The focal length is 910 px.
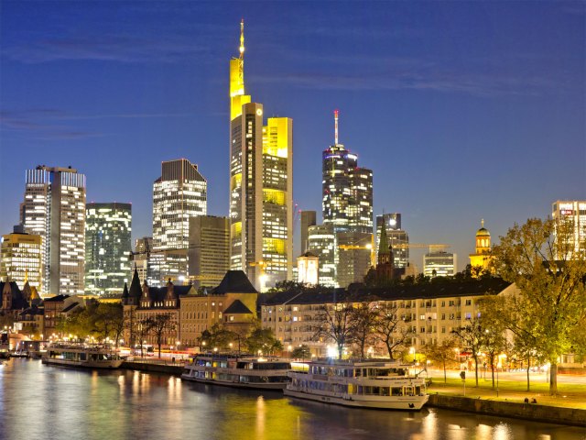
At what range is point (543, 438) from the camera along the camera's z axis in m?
74.4

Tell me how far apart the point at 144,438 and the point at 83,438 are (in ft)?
17.2

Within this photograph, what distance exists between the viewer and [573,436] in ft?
242

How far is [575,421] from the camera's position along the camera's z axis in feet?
250

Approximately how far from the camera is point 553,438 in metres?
74.1

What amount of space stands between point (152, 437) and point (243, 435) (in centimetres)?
785

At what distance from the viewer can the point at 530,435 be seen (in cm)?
7575

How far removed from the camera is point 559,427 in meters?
77.1

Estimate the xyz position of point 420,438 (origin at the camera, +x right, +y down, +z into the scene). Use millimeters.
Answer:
(10795, 18456, 76625)

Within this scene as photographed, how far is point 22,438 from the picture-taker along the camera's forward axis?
257 ft

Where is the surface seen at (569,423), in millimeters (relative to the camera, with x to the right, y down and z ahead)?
(23407, 17196, 76875)

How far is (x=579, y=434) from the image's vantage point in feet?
243

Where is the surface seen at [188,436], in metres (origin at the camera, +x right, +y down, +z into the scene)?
(-9.16, 18.93, 79.25)

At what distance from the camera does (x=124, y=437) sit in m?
78.6
